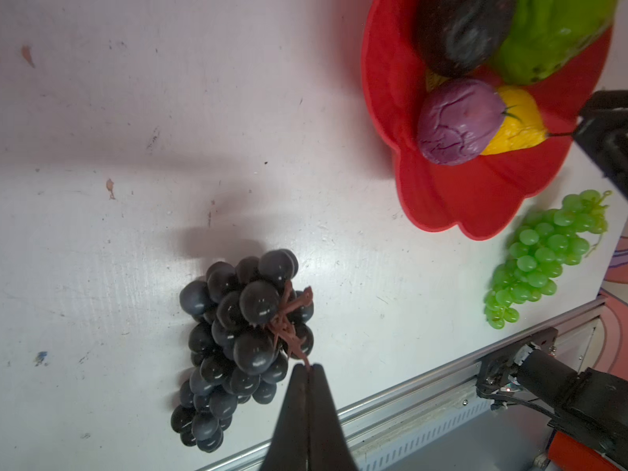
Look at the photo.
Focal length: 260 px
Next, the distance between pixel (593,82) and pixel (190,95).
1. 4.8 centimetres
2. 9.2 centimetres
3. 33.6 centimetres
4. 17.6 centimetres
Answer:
3
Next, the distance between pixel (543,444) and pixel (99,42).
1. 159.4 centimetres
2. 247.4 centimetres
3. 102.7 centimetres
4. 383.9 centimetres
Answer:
3
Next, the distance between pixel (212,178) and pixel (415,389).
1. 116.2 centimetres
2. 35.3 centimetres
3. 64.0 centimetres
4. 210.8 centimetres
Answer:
2
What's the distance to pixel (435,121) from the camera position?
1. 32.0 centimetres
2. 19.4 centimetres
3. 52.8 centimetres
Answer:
2
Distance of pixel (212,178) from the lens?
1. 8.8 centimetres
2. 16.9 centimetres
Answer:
2
